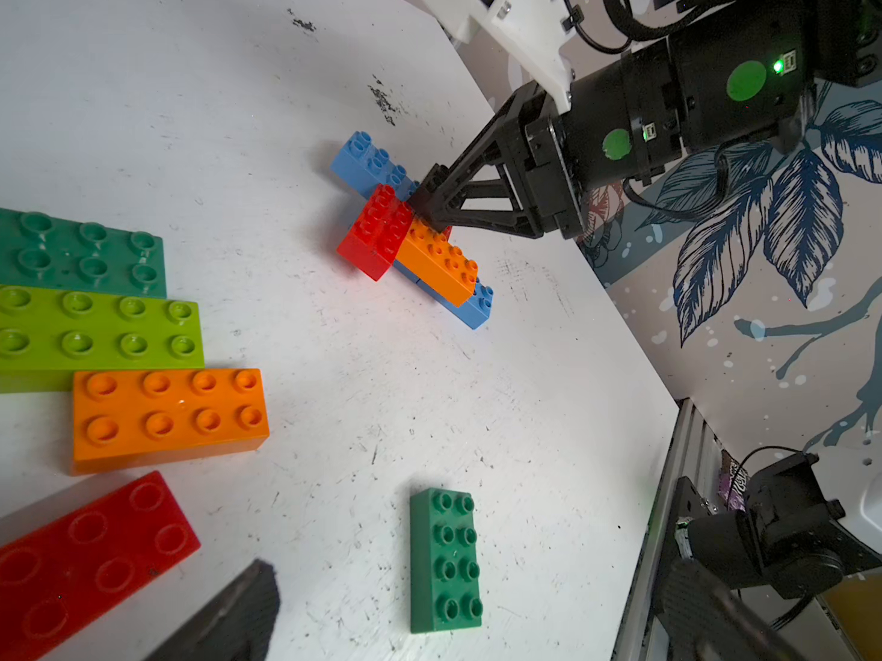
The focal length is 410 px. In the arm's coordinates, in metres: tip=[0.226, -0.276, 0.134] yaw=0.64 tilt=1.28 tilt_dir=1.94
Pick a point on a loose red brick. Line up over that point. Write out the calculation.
Loose red brick: at (40, 583)
Going straight down, the gripper lands at: (275, 637)
Error right in the picture: about -0.079 m
Error up in the picture: about 0.005 m
Picture right, in the arm's axes = (cos(yaw), sin(yaw)) = (cos(0.64), sin(0.64)) = (0.802, 0.597)
Picture up, in the arm's axes = (-sin(yaw), cos(yaw)) = (-0.597, 0.802)
Move = error right * picture right + error up * picture up = -0.079 * (0.802, 0.597) + 0.005 * (-0.597, 0.802) = (-0.066, -0.043) m
Target = tip + move = (0.226, -0.276) + (-0.066, -0.043) = (0.160, -0.319) m
Distance to move = sqrt((-0.066)^2 + (-0.043)^2) = 0.079 m
Lined up before the move (within 0.02 m)? 0.079 >= 0.02, so no
